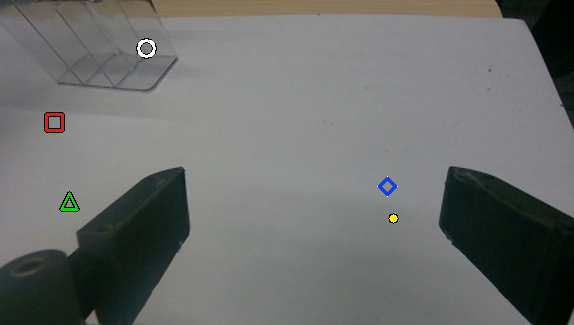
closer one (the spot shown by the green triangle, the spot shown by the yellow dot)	The spot shown by the yellow dot
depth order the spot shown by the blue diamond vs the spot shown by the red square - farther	The spot shown by the red square
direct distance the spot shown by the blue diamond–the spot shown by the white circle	25.6 cm
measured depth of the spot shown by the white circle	28.5 cm
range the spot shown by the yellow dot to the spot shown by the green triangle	22.5 cm
